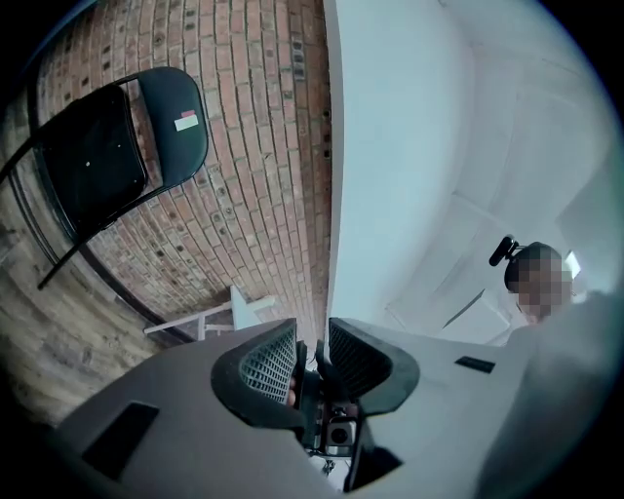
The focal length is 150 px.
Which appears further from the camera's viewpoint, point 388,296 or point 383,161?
point 388,296

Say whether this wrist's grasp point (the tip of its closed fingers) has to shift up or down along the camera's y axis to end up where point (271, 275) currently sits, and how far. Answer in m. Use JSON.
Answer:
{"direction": "down", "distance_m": 0.127}

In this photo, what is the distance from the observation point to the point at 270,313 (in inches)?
45.62

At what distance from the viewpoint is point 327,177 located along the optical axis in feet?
2.30

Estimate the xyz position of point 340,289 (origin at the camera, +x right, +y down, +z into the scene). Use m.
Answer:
(0.240, 0.349, 1.158)

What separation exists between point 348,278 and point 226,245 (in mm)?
867

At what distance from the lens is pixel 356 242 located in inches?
34.65

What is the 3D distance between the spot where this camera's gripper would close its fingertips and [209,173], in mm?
628

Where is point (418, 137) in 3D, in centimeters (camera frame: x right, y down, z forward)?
(61.6, -62.8, 61.5)

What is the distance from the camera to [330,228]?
0.91m

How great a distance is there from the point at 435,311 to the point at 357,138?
8.618ft

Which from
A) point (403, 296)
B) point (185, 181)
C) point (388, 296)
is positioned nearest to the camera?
point (185, 181)

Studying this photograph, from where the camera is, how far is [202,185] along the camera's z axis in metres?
0.47

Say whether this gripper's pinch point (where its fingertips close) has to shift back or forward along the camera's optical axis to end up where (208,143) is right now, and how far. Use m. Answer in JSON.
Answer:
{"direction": "forward", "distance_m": 0.277}

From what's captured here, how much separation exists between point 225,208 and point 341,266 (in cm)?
75.4

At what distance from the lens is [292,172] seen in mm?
613

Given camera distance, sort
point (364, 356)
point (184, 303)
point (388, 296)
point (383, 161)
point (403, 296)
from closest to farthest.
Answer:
point (364, 356)
point (383, 161)
point (184, 303)
point (388, 296)
point (403, 296)

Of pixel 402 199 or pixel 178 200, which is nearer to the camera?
pixel 178 200

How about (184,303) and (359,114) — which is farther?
(184,303)

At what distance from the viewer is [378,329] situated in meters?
0.08

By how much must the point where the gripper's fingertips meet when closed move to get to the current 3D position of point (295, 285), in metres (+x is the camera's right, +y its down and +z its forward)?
(-0.123, 0.232, 0.974)

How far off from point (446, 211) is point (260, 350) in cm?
209.7

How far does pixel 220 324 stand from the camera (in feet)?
2.34

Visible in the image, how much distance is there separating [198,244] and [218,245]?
0.10 m

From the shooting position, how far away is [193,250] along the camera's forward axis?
59.3 centimetres

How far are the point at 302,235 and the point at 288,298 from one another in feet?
1.92

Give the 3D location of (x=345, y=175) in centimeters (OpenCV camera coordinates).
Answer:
(14.7, -30.5, 58.4)
